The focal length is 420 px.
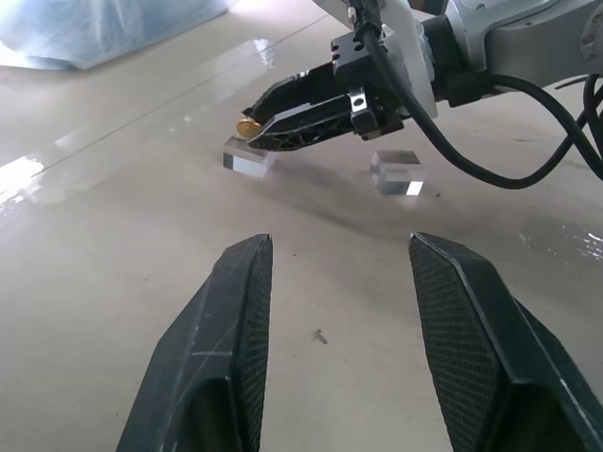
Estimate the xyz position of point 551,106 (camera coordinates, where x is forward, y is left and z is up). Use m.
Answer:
(0.221, -0.133, 0.064)

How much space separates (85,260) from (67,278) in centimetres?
1.3

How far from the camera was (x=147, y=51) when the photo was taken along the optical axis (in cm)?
41.4

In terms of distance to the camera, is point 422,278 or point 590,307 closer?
point 422,278

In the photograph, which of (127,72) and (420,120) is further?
(127,72)

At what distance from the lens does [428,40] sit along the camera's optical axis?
221 millimetres

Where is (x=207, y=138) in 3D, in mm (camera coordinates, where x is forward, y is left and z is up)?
(314, 69, 66)

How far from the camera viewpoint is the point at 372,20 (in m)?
0.188

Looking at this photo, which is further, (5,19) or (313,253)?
(5,19)

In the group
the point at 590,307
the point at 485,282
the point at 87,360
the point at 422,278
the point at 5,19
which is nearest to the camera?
the point at 485,282

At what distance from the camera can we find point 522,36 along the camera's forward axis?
203mm

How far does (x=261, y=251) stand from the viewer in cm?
9.2

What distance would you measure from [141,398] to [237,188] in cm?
21.9

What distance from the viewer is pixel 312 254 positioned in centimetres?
23.8

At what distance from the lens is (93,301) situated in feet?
0.656

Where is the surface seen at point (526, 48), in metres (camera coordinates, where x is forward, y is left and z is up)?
(0.207, -0.112, 0.089)

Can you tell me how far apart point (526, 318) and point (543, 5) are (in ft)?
0.633

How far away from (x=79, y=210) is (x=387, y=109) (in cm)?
18.4

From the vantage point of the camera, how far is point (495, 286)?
7.1cm

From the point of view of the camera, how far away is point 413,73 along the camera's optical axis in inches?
8.34

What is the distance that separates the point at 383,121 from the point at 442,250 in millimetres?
157

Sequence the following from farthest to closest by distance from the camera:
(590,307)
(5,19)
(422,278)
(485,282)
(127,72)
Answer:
(127,72) > (5,19) > (590,307) > (422,278) > (485,282)

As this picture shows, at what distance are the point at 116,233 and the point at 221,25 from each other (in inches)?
13.31
